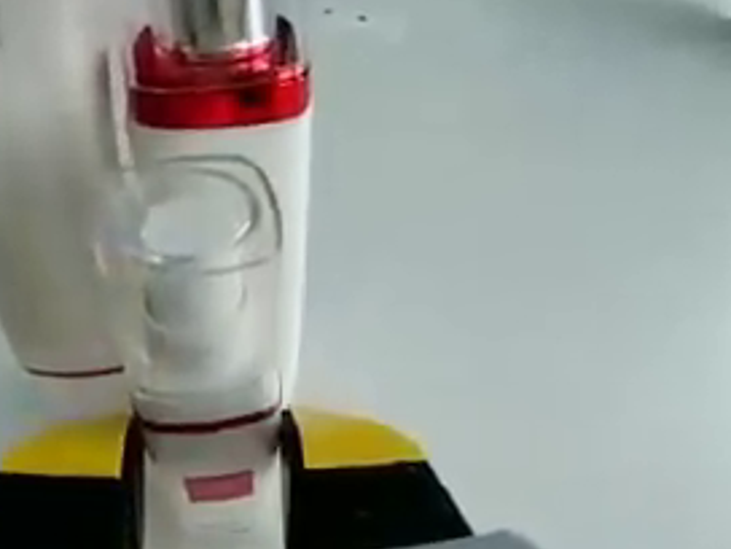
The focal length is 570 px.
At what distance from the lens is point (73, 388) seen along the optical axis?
0.159 m

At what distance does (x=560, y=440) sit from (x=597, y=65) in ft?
1.216

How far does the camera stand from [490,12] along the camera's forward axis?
52.0cm

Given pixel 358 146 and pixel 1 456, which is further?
pixel 358 146

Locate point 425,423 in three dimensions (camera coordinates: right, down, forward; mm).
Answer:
(23, 53, 198)

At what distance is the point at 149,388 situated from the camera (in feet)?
0.315

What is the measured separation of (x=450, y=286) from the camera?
24.7 cm

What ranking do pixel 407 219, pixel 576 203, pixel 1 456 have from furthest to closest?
pixel 576 203 > pixel 407 219 > pixel 1 456

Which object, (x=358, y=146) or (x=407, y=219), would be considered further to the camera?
(x=358, y=146)

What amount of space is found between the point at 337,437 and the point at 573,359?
15.1 centimetres

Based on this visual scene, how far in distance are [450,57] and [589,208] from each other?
0.193 metres

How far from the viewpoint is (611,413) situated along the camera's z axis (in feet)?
0.678

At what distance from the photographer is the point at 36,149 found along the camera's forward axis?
103 millimetres

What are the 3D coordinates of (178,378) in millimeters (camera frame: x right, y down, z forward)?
(-31, 19, 94)

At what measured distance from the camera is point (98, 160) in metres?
0.113

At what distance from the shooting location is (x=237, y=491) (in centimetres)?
11.8

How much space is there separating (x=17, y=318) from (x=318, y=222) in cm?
15.8
